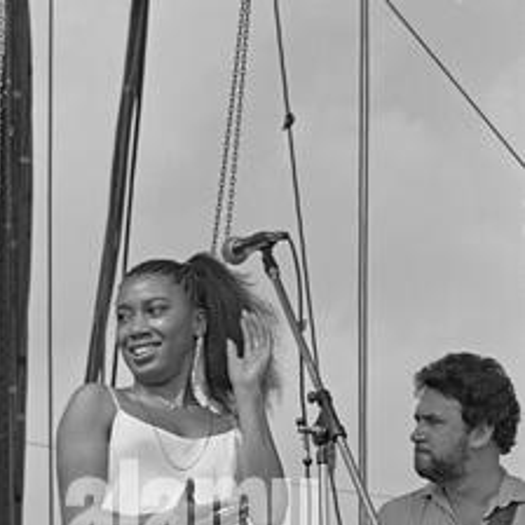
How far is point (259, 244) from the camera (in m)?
6.069
